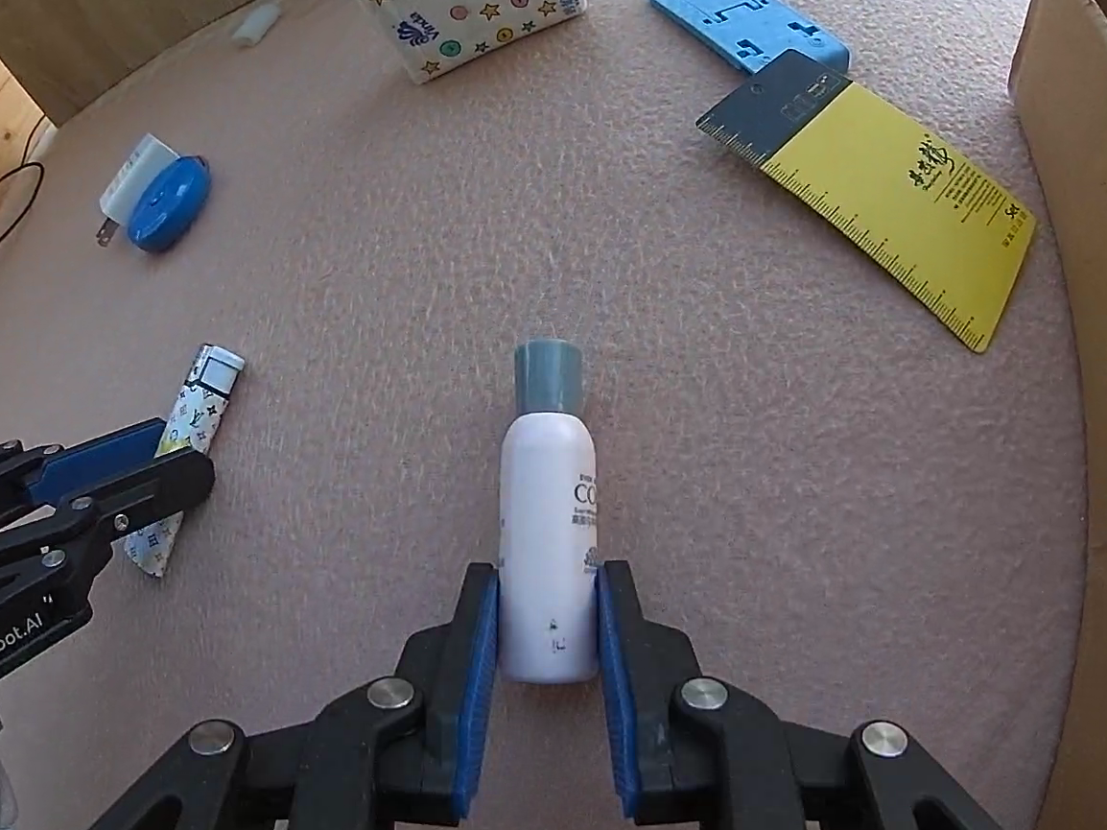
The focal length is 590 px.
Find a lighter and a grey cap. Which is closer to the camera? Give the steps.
Lighter: at (213, 387), depth ≈ 17.3 cm
Grey cap: at (548, 378), depth ≈ 12.0 cm
Compare the depths: 12.0 < 17.3
Answer: grey cap
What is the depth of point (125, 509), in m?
0.136
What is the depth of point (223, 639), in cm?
15.7
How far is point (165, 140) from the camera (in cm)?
27.1
